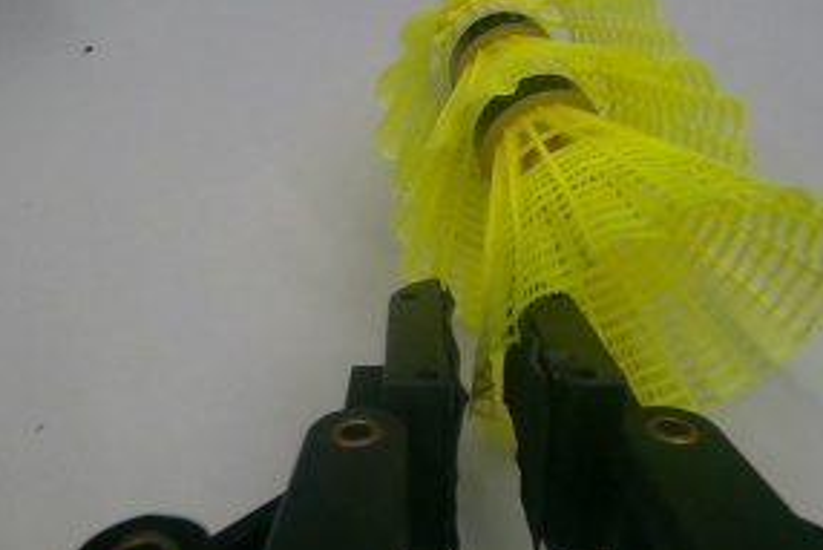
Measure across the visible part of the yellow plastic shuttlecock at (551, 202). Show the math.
True size: about 8.2 cm
Edge pixels: (446, 105), (746, 382)
Size in the image = sqrt((746 - 446)^2 + (382 - 105)^2) = 408 px
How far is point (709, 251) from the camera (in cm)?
13.2
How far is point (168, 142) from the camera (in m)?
0.169
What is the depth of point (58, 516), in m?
0.114
